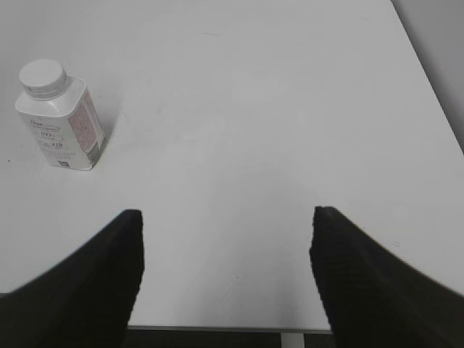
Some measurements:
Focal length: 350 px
**How big a vertical shift, in the tool frame, aims the gripper at the white cap?**
Up 0.5 cm

**How far is the white cap in front of your fingers, counting only the gripper's forward direction?
A. 47.4 cm
B. 12.3 cm
C. 24.1 cm**
C

**How far should the hand move laterally to line up with the bottle?
A. left 16.4 cm
B. right 16.4 cm**
A

**Tell me which way, left or right, the TCP should go for the white cap.
A. right
B. left**
B

